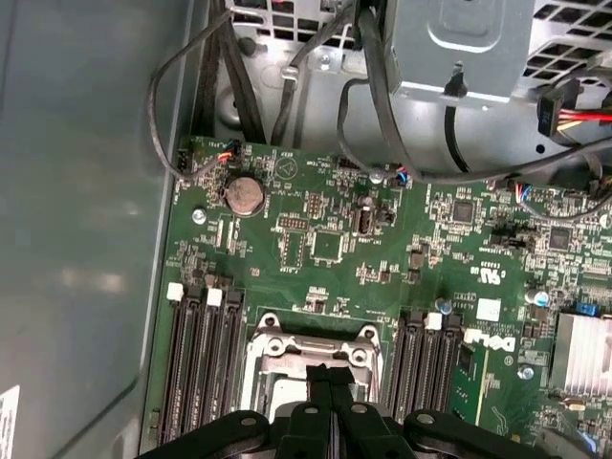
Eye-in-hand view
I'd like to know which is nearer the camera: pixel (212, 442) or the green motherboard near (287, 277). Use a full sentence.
In this photo, of pixel (212, 442) and the green motherboard near (287, 277), the one closer to the camera is pixel (212, 442).
